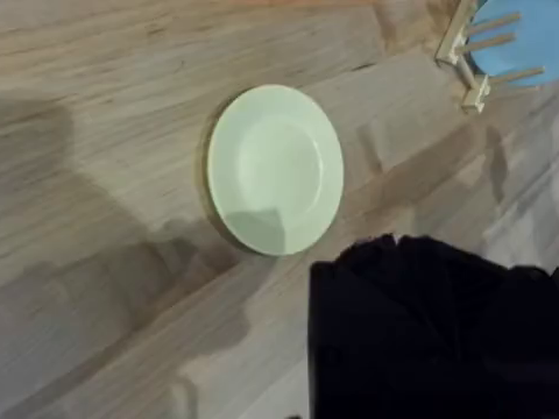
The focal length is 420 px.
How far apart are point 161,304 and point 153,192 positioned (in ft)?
0.21

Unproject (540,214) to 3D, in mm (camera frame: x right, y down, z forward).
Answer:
(375, 8, 590)

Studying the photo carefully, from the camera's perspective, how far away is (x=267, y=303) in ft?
0.96

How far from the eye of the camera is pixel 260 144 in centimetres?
28.3

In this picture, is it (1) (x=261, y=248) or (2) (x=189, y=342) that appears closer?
(2) (x=189, y=342)

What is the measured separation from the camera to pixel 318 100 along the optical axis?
1.045 feet

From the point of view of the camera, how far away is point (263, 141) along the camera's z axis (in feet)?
0.94

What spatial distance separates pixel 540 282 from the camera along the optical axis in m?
0.15

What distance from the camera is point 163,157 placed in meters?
0.24

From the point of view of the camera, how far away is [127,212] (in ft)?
0.76

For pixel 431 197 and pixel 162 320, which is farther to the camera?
pixel 431 197

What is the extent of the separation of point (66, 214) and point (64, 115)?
0.160 ft

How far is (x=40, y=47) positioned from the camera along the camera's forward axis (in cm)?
20.8

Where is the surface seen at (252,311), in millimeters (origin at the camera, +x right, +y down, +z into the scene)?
(-18, 68, 284)

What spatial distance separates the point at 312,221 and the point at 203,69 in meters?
0.13

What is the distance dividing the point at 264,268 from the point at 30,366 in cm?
14.1

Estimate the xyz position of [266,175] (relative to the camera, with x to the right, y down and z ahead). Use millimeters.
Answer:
(-9, -23, 287)

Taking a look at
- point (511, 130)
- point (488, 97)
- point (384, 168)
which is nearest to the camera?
point (384, 168)

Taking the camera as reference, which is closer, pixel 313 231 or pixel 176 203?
pixel 176 203

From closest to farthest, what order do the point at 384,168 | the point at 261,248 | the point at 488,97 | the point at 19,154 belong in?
1. the point at 19,154
2. the point at 261,248
3. the point at 384,168
4. the point at 488,97

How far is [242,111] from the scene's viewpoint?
0.897 ft

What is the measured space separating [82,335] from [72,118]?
110 millimetres

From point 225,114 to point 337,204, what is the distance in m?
0.11
